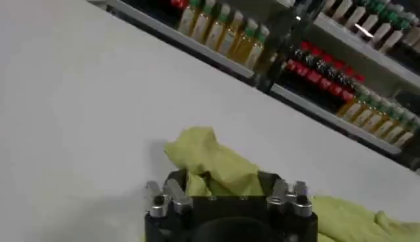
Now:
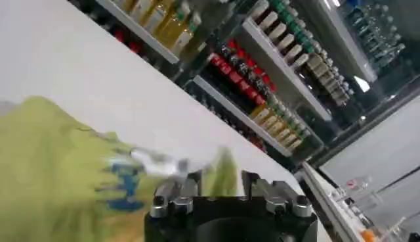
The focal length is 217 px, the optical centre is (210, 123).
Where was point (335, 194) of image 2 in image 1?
out of view
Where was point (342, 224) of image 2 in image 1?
out of view
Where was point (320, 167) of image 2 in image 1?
out of view
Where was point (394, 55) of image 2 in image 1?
out of view
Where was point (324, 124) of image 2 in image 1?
out of view
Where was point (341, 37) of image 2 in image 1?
out of view
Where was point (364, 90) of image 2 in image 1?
out of view
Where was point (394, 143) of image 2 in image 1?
out of view
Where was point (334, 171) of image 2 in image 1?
out of view
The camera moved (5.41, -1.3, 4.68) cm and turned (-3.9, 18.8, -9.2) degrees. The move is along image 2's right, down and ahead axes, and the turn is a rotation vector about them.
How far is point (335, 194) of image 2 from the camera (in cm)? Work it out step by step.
In image 1: out of view, so can't triangulate
Estimated depth ≈ 120.9 cm
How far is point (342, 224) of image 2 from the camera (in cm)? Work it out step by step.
In image 1: out of view, so can't triangulate
Estimated depth ≈ 101.6 cm
